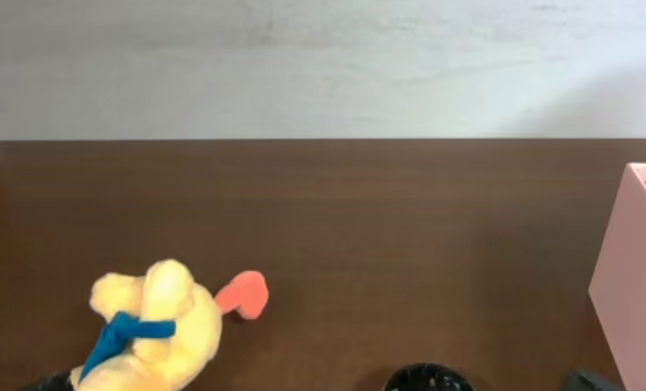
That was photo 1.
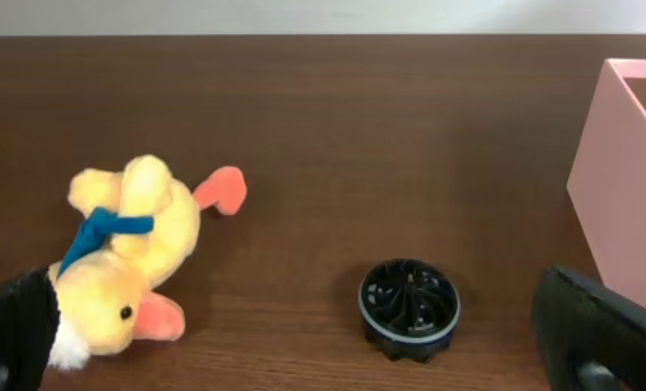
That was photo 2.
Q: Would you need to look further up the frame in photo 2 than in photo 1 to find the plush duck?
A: yes
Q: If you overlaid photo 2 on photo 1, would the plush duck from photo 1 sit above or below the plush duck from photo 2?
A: below
